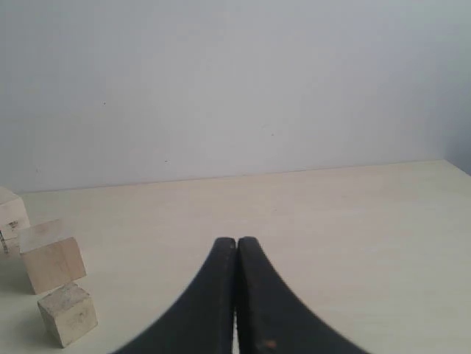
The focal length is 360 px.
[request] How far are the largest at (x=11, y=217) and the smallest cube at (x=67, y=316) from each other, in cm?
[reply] About 26 centimeters.
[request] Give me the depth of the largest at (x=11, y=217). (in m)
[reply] The largest at (x=11, y=217) sits about 0.54 meters away.
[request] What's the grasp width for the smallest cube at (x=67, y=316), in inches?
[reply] 2 inches wide.
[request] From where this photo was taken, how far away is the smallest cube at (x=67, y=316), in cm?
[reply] The smallest cube at (x=67, y=316) sits about 36 centimeters away.
